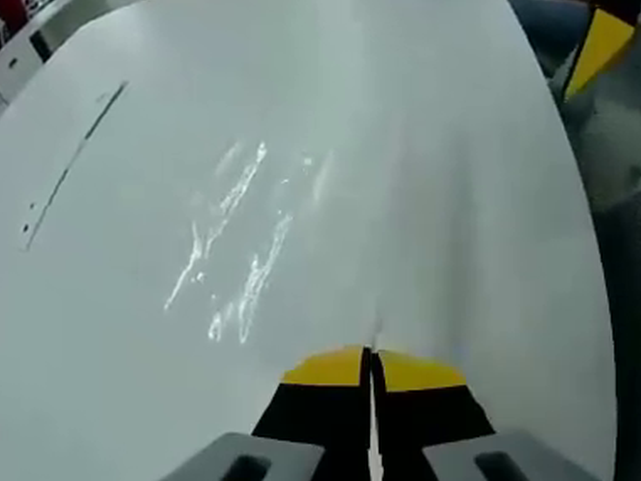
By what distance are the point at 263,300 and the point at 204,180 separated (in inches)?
5.34

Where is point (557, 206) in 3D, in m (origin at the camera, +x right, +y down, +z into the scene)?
(0.177, -0.020, 0.224)

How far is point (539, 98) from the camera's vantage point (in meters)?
0.276

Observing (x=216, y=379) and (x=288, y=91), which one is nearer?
(x=216, y=379)

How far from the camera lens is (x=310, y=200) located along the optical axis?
10.96 inches

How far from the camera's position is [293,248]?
261 millimetres

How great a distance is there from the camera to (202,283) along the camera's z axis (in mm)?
264

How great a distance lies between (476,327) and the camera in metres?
0.203

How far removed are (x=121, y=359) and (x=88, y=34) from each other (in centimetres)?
99.6

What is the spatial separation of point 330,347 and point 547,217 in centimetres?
17.9

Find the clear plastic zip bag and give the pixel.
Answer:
(241, 241)

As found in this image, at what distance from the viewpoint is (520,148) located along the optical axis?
25.5 centimetres

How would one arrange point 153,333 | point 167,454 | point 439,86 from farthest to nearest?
1. point 439,86
2. point 153,333
3. point 167,454

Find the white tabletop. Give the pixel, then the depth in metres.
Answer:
(376, 64), 0.348 metres

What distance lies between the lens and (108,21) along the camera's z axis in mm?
758

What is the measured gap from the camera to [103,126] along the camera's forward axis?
423 millimetres

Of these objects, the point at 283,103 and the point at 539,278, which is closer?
the point at 539,278

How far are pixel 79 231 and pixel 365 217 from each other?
12.12 inches

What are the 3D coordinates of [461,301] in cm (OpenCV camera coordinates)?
(8.8, 4.2, 21.3)
